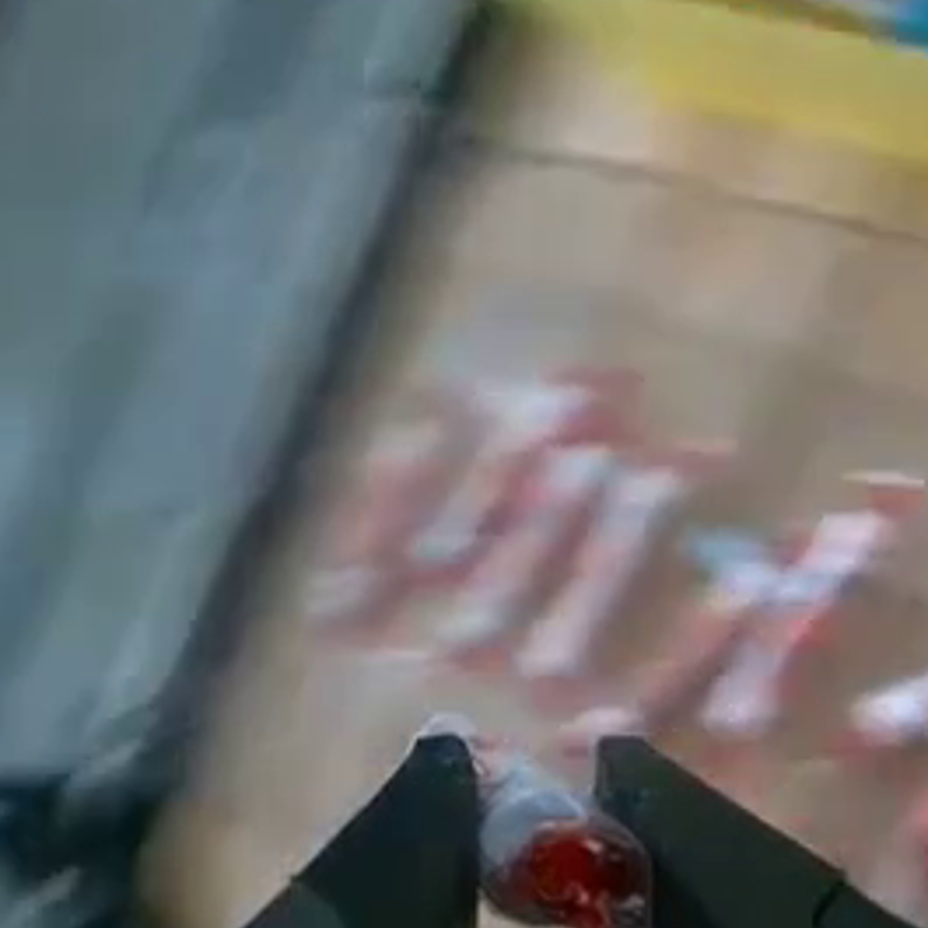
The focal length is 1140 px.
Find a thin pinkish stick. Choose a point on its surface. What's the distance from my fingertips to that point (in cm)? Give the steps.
Where the fingertips would meet: at (535, 786), depth ≈ 11.0 cm
Thin pinkish stick: at (565, 866), depth ≈ 9.0 cm
Ahead = object depth - fingertip depth = 9.0 - 11.0 = -2.0 cm
Right of the fingertips ≈ 0.1 cm
Down from the fingertips ≈ 0.3 cm
Total distance = √(ahead² + right² + down²) = √((-2.0)² + 0.1² + 0.3²) = 2.0 cm
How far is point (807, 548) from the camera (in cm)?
29.3
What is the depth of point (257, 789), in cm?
38.8
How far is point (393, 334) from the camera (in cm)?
38.3
